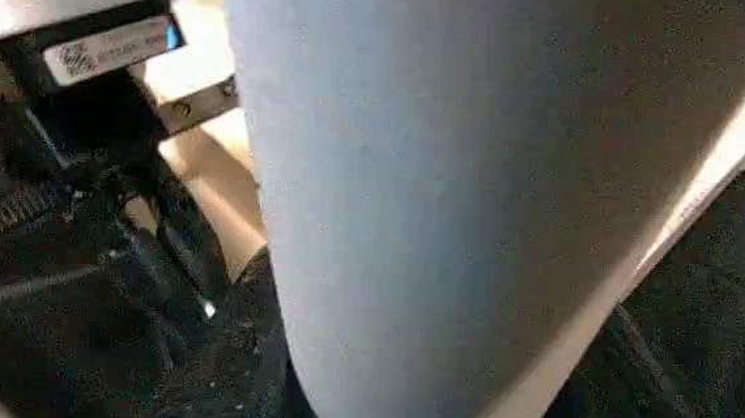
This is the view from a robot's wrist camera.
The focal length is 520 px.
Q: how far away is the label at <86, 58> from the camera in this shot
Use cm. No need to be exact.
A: Maybe 13 cm.
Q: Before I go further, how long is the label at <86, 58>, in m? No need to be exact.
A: close to 0.03 m
